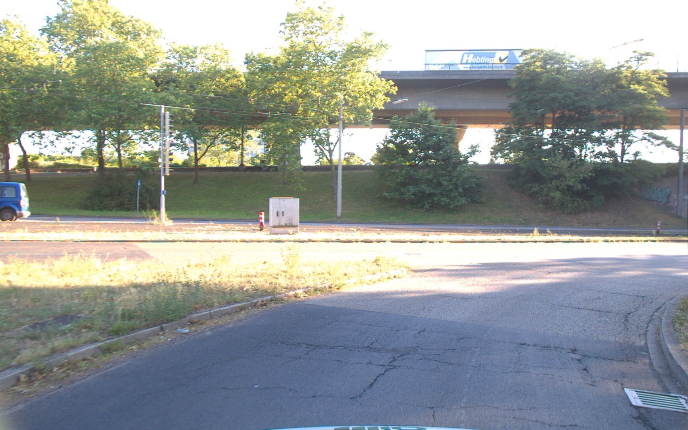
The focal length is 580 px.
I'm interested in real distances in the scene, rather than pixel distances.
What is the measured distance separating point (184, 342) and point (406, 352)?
2.50 metres

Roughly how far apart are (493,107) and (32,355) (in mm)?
65405

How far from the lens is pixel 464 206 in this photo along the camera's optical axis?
53486 millimetres

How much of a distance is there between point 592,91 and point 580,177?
7.98 meters

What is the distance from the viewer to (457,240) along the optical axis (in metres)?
24.8

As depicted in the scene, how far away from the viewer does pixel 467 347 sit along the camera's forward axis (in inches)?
268

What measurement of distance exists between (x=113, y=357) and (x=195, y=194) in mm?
50480

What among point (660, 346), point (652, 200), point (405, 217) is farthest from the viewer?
point (652, 200)

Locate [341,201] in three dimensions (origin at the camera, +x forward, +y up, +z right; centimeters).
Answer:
(5325, 86, -75)

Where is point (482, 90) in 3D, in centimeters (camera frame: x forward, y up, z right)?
(6627, 1317, 1517)

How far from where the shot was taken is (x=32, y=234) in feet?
69.1

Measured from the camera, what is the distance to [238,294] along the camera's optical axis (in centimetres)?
899

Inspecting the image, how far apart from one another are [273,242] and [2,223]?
13.7 meters

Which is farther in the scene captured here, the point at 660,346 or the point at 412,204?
the point at 412,204

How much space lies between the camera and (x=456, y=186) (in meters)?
52.5

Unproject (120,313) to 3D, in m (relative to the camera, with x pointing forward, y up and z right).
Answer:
(7.02, -1.18, -2.77)

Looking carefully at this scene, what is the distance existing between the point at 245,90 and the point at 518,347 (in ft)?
181

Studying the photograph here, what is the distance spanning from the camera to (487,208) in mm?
53544

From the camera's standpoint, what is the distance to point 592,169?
53.1m

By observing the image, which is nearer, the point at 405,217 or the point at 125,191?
the point at 125,191

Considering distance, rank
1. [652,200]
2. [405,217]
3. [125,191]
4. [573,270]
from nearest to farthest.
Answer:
[573,270] → [125,191] → [405,217] → [652,200]

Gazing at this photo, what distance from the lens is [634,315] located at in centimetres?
927

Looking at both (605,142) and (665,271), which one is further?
(605,142)
